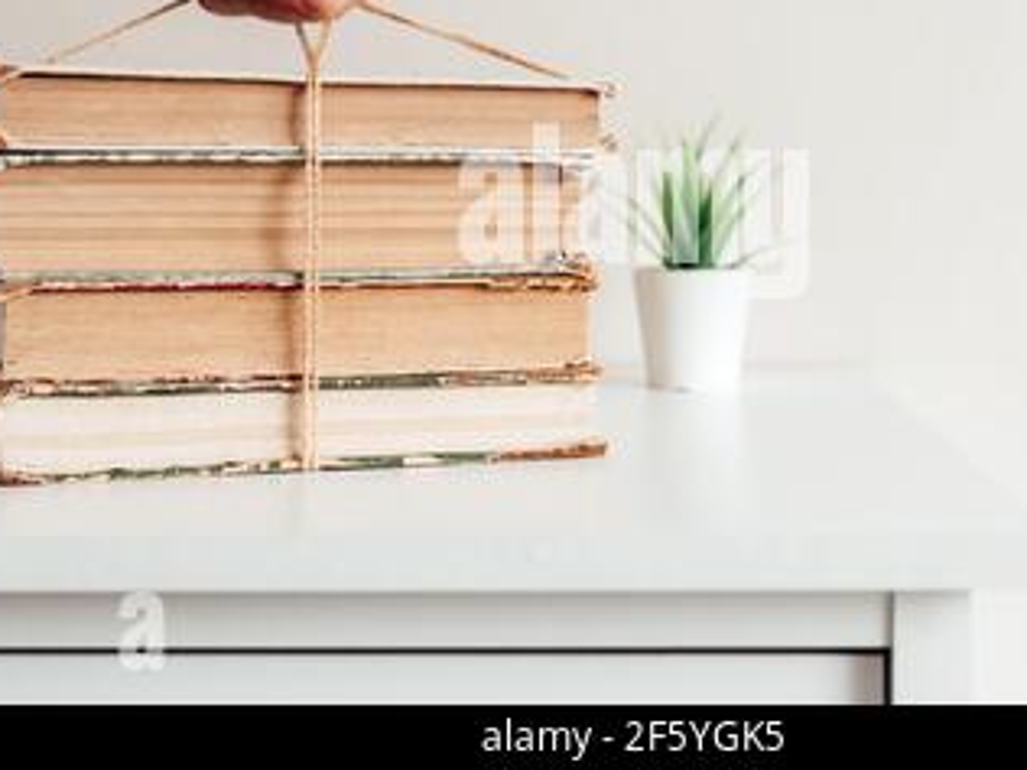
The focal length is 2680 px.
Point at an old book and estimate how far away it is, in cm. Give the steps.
Pixel: (281, 112)
Edges: (1, 105), (599, 125)
Span in the image = sqrt((599 - 1)^2 + (125 - 105)^2) = 598 px
Actual span ≈ 19.6 cm
Depth = focal length * actual span / span in the image = 2680 * 19.6 / 598 = 87.8 cm
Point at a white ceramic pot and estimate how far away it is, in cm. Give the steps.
Pixel: (693, 326)
Edges: (690, 271), (697, 388)
Span in the image = sqrt((697 - 690)^2 + (388 - 271)^2) = 117 px
Actual span ≈ 4.8 cm
Depth = focal length * actual span / span in the image = 2680 * 4.8 / 117 = 109.9 cm
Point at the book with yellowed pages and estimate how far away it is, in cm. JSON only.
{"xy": [225, 255], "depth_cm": 87.5}
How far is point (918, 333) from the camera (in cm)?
122.5
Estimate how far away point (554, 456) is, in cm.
91.1
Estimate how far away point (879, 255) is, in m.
1.222
